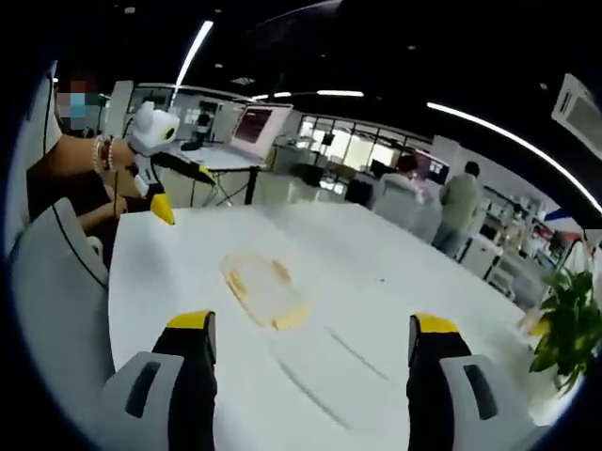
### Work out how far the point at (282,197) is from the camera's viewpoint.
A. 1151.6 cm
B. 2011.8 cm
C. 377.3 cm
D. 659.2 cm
C

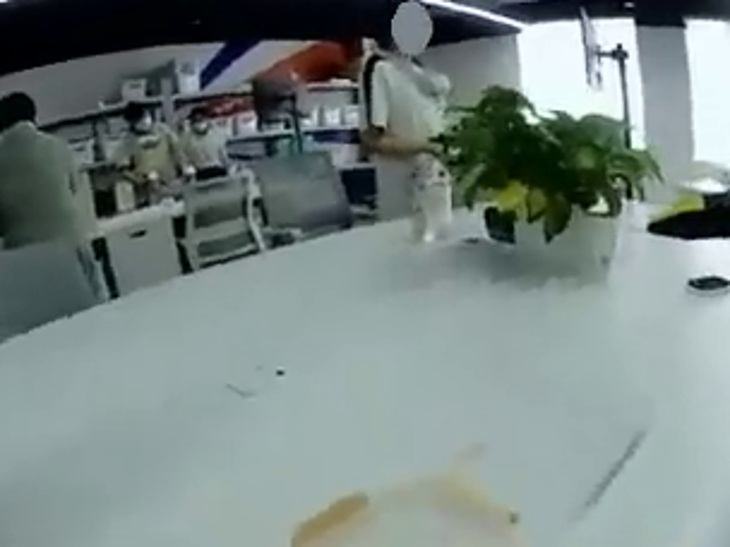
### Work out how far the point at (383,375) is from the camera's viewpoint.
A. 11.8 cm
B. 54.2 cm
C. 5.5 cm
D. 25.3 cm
B

